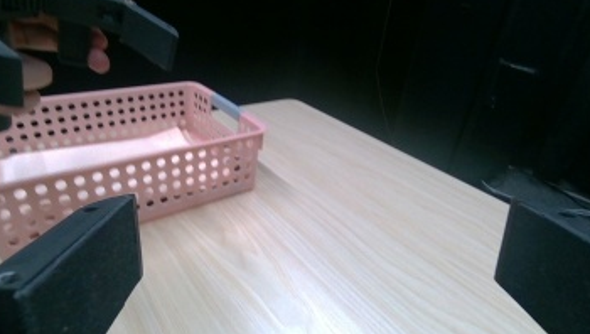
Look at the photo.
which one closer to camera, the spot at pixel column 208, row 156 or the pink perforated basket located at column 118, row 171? The pink perforated basket located at column 118, row 171 sits closer.
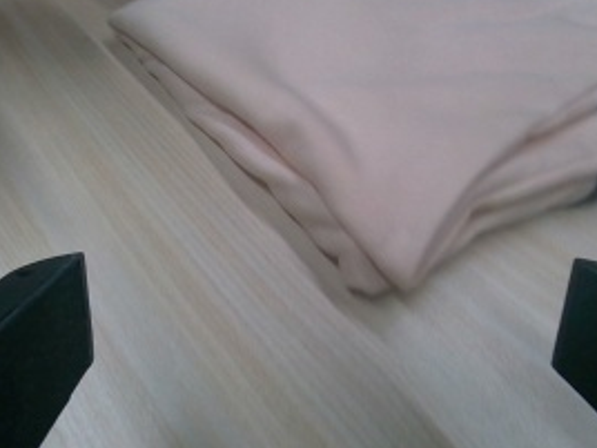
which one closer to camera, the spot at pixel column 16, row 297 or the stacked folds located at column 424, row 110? The spot at pixel column 16, row 297 sits closer.
